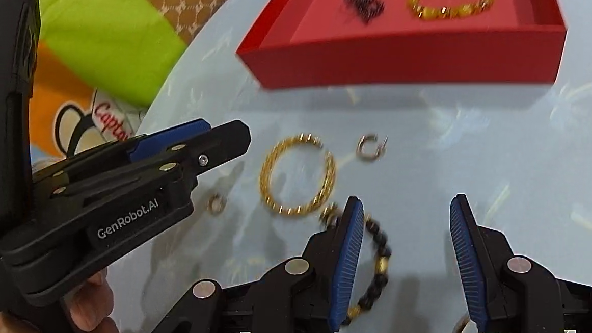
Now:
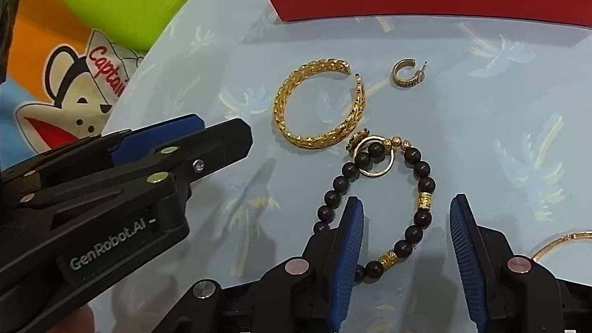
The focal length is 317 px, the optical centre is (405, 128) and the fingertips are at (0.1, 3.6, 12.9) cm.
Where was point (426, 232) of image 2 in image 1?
[385, 287]
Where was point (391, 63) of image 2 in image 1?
[356, 138]
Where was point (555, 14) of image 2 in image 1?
[511, 76]
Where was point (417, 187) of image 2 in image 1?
[376, 253]
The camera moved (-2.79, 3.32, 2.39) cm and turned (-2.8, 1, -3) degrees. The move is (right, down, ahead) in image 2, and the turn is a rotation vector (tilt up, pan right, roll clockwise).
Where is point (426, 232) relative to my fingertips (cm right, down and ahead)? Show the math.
Same point in image 1: (385, 287)
Lens distortion: too large to triangulate
Depth ≈ 13.7 cm
Right of the camera ≈ 0.9 cm
Down from the camera ≈ 4.7 cm
Offset = (right, down, depth) - fingertips = (0.9, 4.7, 13.7) - (0.1, 3.6, 12.9) = (0.8, 1.1, 0.8) cm
Between the fingers? maybe
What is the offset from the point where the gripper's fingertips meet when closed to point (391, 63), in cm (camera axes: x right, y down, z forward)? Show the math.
Same point in image 1: (356, 138)
Lens distortion: small
Corrected for the turn = (356, 138) rotated by (2.8, -1, 3) degrees = (350, 120)
Disparity in y = 120 - 63 = 57 px
Pixels from centre = 120 - 128 = -8 px
Depth = (focal length × move down - pixels from centre × move ahead) / disparity = (317 × 3.32 - (-8) × 2.39) / 57 = (1052.44 - (-19.12)) / 57 = 1071.56 / 57 = 18.8 cm
Right of the camera = (x - centre x) × depth / focal length = (391 - 405) × 18.8 / 317 = -0.8 cm
Down from the camera = (y - centre y) × depth / focal length = (63 - 128) × 18.8 / 317 = -3.9 cm
Offset = (right, down, depth) - fingertips = (-0.8, -3.9, 18.8) - (0.1, 3.6, 12.9) = (-0.9, -7.5, 5.9) cm
Between the fingers? no
